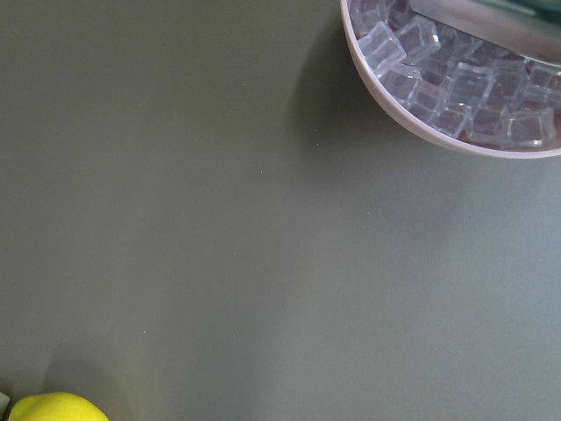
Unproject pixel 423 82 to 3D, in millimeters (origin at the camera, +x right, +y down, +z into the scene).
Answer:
(94, -83, 268)

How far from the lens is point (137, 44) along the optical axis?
1.065ft

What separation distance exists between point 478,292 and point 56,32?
0.392 meters

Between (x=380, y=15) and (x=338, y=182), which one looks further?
(x=338, y=182)

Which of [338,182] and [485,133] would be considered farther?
[338,182]

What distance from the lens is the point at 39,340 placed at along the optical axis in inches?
12.66

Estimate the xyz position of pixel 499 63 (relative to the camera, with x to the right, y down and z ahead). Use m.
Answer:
(0.140, -0.094, 0.260)

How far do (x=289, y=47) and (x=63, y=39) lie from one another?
0.183 metres

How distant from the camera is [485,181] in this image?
314mm

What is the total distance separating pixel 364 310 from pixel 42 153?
28.4cm

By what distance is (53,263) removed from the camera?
0.323m

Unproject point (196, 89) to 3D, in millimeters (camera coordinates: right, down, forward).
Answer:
(-67, -95, 322)

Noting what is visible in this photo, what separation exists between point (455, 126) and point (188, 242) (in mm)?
211

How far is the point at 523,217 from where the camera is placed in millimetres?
312

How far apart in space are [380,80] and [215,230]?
16.4cm

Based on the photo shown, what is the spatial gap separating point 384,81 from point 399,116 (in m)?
0.033

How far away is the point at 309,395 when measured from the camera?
31.4cm

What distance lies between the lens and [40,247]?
12.72 inches

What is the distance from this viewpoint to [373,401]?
312mm

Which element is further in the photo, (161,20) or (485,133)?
(161,20)

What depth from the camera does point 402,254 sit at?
314mm
